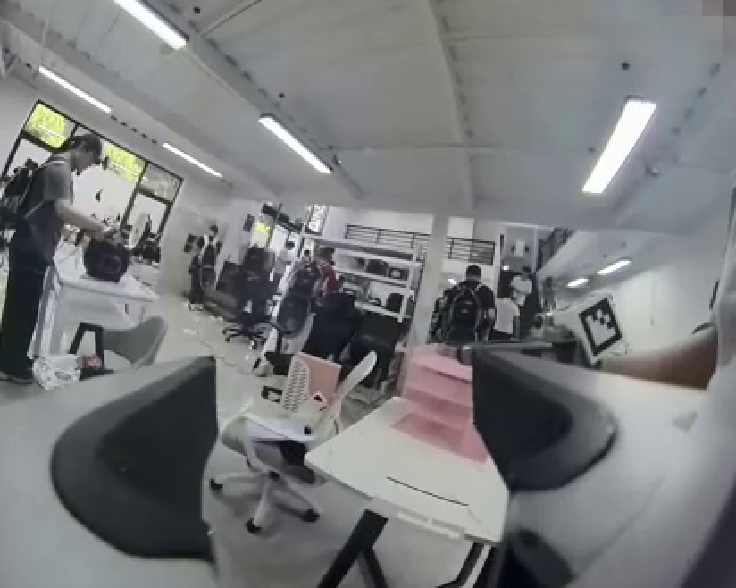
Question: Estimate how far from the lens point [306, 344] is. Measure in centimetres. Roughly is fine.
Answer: roughly 204 cm

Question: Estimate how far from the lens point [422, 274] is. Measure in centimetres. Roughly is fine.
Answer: roughly 388 cm

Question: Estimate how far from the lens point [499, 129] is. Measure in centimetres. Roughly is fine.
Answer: roughly 209 cm

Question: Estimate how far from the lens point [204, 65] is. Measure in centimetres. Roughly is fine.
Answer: roughly 153 cm

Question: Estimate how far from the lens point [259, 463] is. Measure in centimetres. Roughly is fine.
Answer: roughly 100 cm

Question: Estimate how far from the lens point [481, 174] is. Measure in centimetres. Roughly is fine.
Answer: roughly 300 cm

